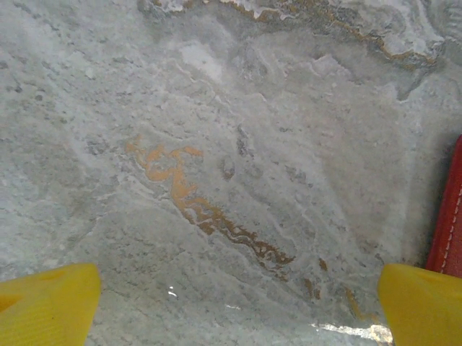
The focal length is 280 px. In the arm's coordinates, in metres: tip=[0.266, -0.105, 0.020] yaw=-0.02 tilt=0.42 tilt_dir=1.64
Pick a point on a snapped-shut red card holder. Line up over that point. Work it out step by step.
Snapped-shut red card holder: at (445, 257)
Spot straight below the gripper: (239, 270)
Gap right in the picture: about 0.067 m
Gap up in the picture: about 0.007 m
Picture right, in the arm's axes = (cos(yaw), sin(yaw)) = (cos(-0.02), sin(-0.02)) = (1.000, -0.020)
Picture up, in the arm's axes = (-sin(yaw), cos(yaw)) = (0.020, 1.000)
Move = gap right * picture right + gap up * picture up = 0.067 * (1.000, -0.020) + 0.007 * (0.020, 1.000) = (0.067, 0.006) m
Target = tip + move = (0.266, -0.105) + (0.067, 0.006) = (0.333, -0.099) m
Length of the move = sqrt(0.067^2 + 0.006^2) = 0.067 m
Lined up already (within 0.02 m)? 0.067 >= 0.02, so no
